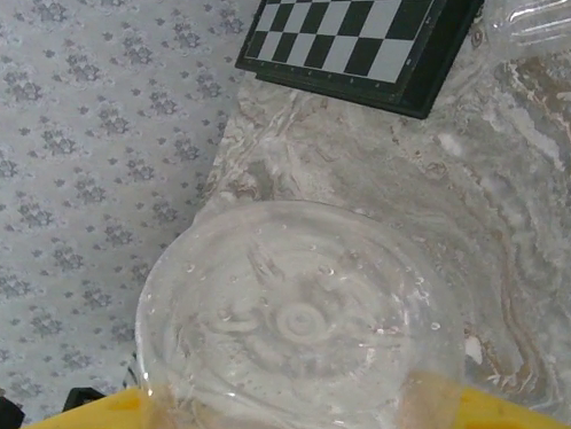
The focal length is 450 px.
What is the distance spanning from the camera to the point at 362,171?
482 millimetres

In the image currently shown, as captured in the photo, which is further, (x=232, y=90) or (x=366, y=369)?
(x=232, y=90)

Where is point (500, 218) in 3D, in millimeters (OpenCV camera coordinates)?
(170, 3, 353)

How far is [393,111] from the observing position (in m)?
0.465

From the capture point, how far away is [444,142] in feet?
1.351

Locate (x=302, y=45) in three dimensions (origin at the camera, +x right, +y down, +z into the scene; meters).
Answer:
(0.020, -0.209, 0.562)

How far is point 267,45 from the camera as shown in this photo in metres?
0.630

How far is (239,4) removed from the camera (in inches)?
30.59

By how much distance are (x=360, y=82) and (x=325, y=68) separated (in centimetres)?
6.7

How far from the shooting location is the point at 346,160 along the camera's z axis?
50.6cm

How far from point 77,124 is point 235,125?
0.240 m

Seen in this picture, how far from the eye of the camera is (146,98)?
726 mm

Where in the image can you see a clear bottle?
(298, 336)

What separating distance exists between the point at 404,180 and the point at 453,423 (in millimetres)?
383

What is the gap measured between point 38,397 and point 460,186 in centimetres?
74.3

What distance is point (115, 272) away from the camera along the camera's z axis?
0.760 meters

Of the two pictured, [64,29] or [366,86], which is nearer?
[366,86]

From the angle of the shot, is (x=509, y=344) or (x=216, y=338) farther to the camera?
(x=509, y=344)
